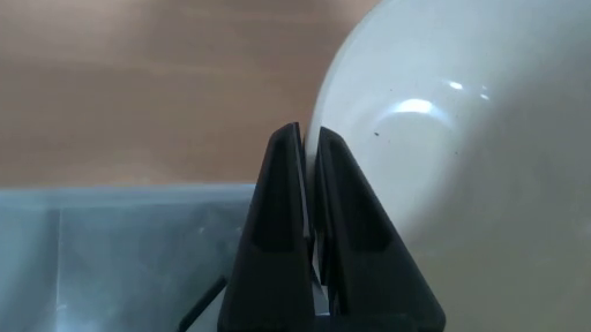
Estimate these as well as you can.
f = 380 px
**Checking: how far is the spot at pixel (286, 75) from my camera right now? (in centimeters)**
About 23.0 cm

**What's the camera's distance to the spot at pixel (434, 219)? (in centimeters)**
About 19.3 cm

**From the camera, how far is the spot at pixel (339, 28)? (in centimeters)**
About 24.4 cm

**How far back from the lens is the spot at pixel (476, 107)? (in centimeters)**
About 18.6 cm

